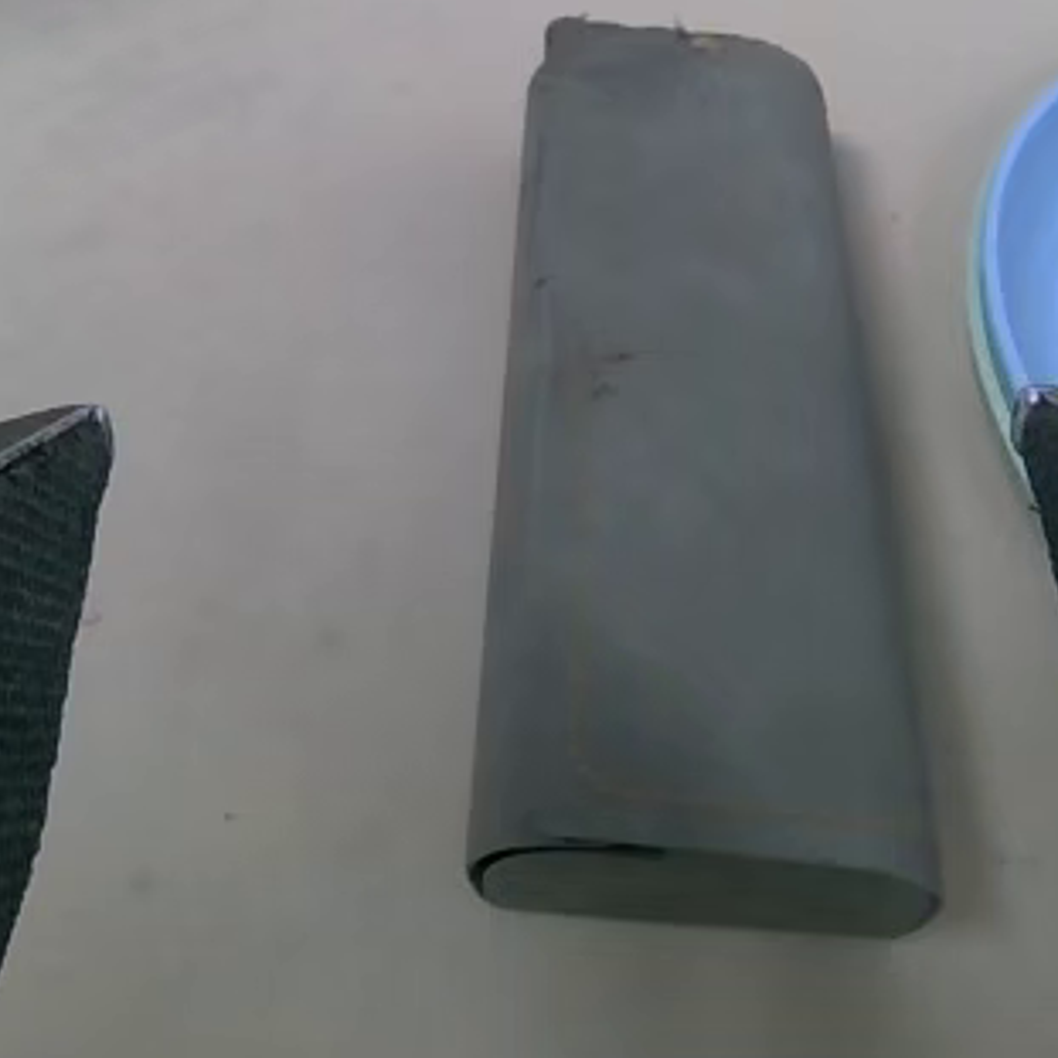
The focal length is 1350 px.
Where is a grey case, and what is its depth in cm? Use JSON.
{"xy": [702, 756], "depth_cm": 18.0}
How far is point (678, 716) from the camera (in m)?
0.184
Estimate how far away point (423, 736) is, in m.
0.206
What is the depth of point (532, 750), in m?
0.181
